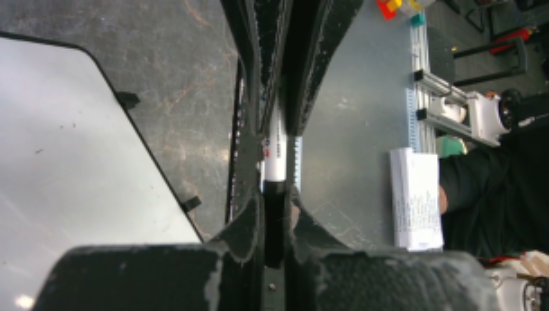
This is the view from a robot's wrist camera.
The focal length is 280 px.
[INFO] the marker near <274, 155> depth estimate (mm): 124
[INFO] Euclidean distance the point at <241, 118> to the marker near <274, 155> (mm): 341
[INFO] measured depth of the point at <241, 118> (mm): 455
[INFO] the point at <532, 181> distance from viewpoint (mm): 879
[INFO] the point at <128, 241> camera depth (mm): 259
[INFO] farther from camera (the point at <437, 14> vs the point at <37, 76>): point at <437, 14>
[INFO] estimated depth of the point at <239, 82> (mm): 462
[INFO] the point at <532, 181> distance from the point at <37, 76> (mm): 1209
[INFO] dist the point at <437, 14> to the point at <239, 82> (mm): 3279
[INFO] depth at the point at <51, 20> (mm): 333
